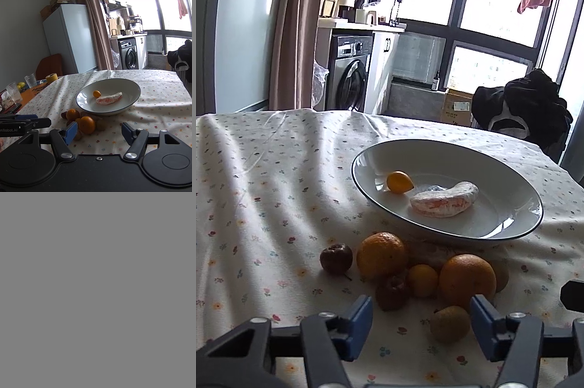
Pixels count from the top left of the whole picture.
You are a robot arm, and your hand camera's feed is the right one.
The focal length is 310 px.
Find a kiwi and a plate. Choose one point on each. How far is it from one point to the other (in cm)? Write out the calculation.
Kiwi: pixel (451, 323), depth ≈ 20.0 cm
Plate: pixel (526, 199), depth ≈ 33.9 cm
Difference across the image ≈ 13.8 cm
Depth difference = 33.9 - 20.0 = 13.9 cm
Distance = √(difference across the image² + depth difference²) = √(13.8² + 13.9²) = 19.6 cm
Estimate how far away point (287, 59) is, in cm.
103.9
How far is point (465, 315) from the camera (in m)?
0.206
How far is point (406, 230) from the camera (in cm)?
26.5
